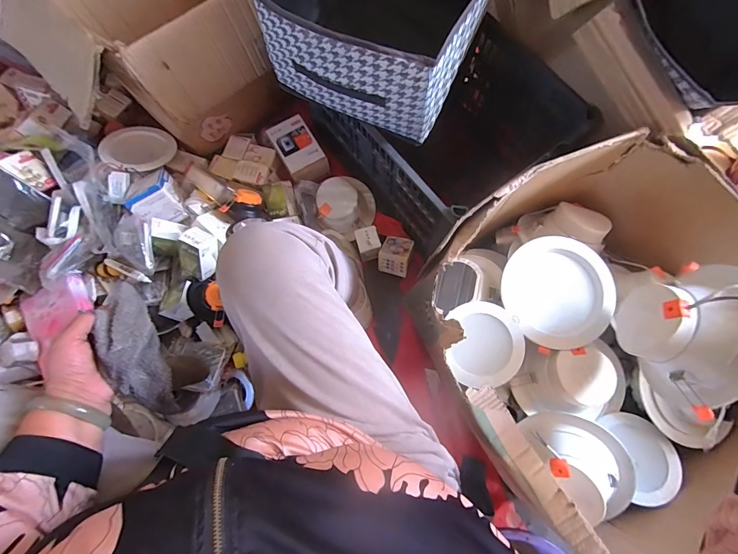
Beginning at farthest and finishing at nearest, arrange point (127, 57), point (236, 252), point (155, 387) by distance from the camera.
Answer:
point (127, 57), point (155, 387), point (236, 252)

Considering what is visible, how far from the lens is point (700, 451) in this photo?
55.9 centimetres

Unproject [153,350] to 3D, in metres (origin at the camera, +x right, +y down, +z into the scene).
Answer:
(-0.254, 0.086, 0.425)

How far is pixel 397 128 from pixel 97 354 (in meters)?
0.528

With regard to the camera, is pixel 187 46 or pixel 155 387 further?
pixel 187 46

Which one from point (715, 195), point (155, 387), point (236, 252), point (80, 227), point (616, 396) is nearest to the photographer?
point (236, 252)

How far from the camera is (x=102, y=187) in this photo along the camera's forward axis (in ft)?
2.369

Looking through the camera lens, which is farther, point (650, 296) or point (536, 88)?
point (536, 88)

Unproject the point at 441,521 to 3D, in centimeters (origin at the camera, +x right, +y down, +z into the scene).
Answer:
(4.6, 15.4, 22.5)

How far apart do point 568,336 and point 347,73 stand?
21.21 inches

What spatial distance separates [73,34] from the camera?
2.240 ft

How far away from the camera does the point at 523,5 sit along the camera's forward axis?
66.2 centimetres

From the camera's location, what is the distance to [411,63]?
1.516 feet

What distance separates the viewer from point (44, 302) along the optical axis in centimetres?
76.4

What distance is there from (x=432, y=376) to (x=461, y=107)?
0.649 metres

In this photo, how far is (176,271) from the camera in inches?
30.55

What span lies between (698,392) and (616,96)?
44.4 centimetres

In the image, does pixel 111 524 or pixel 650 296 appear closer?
pixel 111 524

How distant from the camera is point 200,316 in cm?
71.7

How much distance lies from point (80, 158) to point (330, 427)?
32.43 inches

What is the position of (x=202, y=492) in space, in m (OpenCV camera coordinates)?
(-0.104, 0.135, 0.225)

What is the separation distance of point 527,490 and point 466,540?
0.279 meters

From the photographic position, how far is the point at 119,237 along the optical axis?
2.293ft
